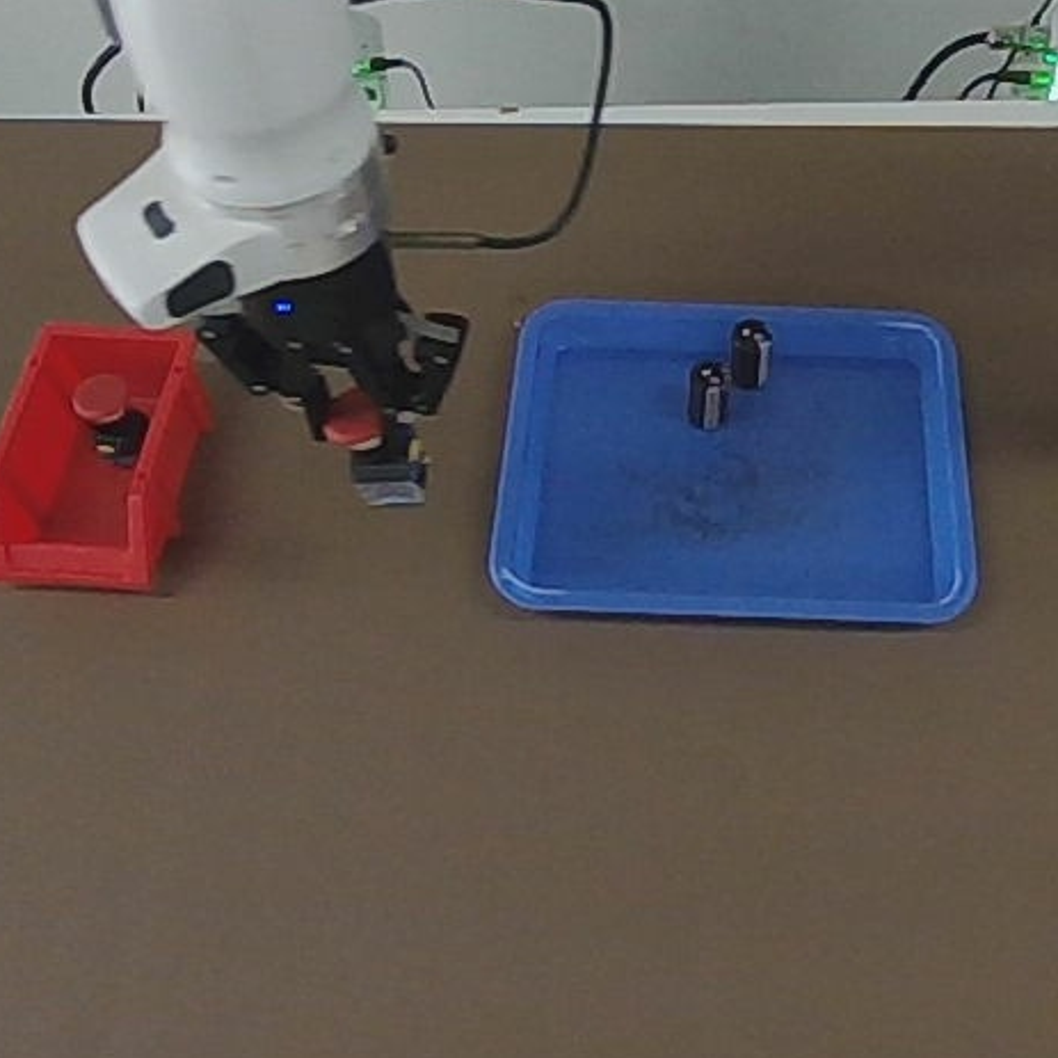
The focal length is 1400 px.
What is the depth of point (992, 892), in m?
0.862
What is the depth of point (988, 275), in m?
1.150
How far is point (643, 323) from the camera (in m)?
1.091
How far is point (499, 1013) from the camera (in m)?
0.815
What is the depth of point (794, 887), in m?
0.862
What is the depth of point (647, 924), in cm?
84.8
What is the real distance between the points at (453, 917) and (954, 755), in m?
0.332
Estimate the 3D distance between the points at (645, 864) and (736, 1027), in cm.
10.9
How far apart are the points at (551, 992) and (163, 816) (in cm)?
27.0
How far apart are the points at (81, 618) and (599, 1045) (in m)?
0.453
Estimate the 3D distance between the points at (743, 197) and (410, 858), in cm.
60.3
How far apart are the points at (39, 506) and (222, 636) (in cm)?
16.8
